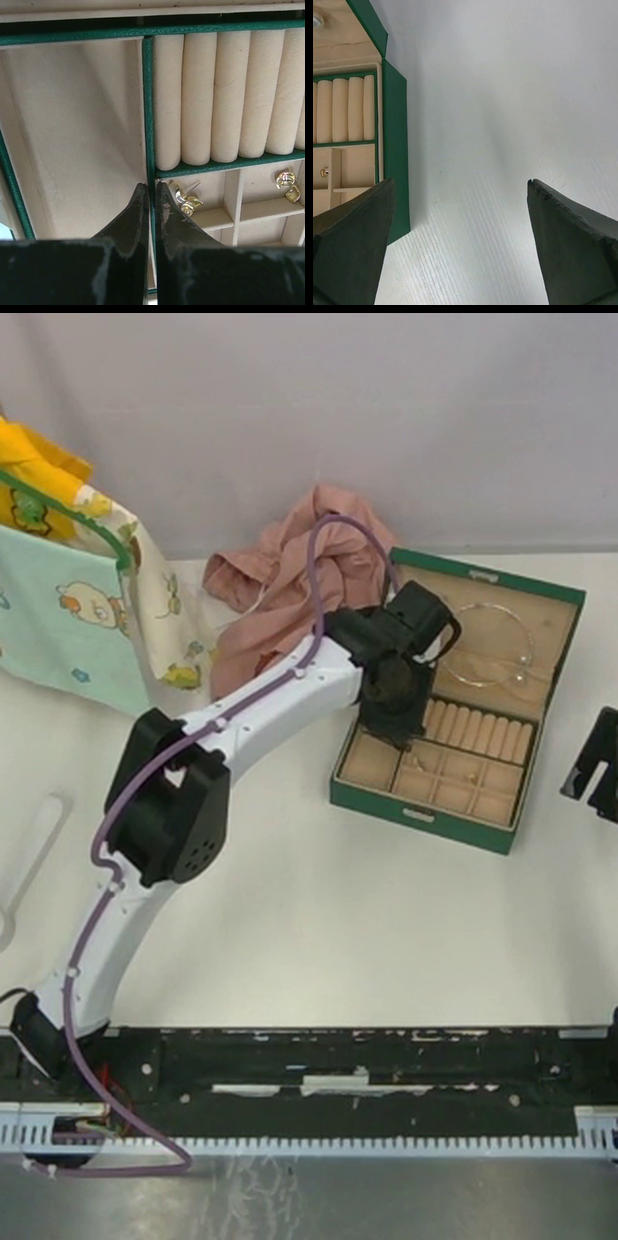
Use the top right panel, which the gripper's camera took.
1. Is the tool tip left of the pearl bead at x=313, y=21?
no
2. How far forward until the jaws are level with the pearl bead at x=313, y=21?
Around 5.6 inches to go.
